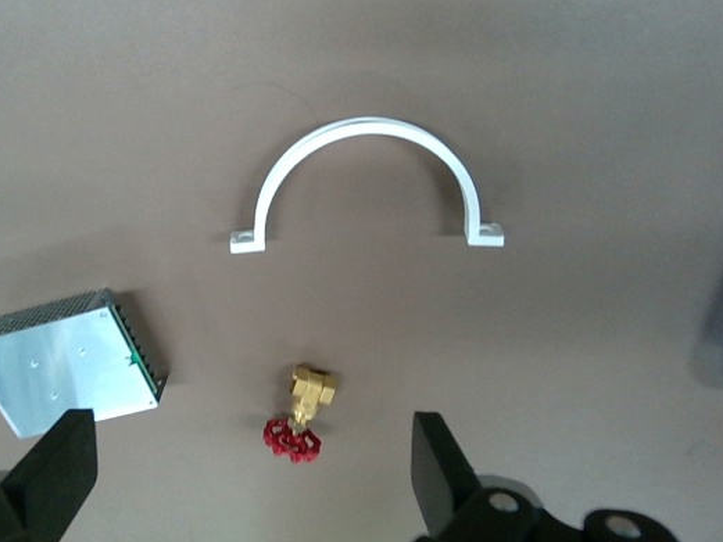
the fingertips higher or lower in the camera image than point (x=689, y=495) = higher
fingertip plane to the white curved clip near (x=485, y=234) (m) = 0.233
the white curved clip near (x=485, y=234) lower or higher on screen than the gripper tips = higher
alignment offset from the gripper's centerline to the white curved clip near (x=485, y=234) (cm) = 15.4 right; 4.4 up
